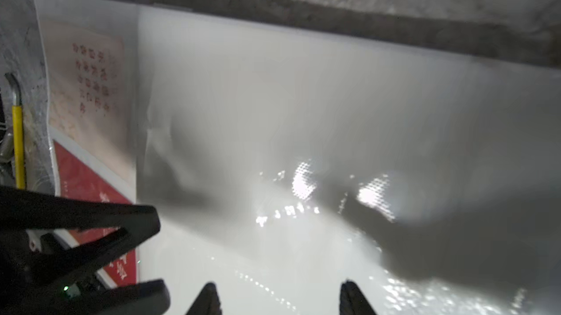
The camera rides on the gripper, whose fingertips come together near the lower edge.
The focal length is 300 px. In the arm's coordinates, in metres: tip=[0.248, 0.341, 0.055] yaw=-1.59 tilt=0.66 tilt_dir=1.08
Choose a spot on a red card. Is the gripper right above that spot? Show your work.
Red card: at (83, 185)
Going straight down, the gripper lands at: (331, 249)
Gap right in the image ≈ -0.246 m
Gap up in the image ≈ -0.027 m, after correcting for the viewing angle (in raw pixels, the point is above the landing spot)
Image right, in the arm's axes = (cos(yaw), sin(yaw)) = (cos(-1.59), sin(-1.59)) = (-0.019, -1.000)
Image up, in the arm's axes = (-sin(yaw), cos(yaw)) = (1.000, -0.019)
Move = gap right · image right + gap up · image up = -0.246 · (-0.019, -1.000) + (-0.027) · (1.000, -0.019) = (-0.022, 0.247) m
New position = tip + move = (0.248, 0.341) + (-0.022, 0.247) = (0.226, 0.588) m
Distance to move = √((-0.022)² + 0.247²) = 0.248 m
Lined up (within 0.02 m)? 0.248 ≥ 0.02, so no
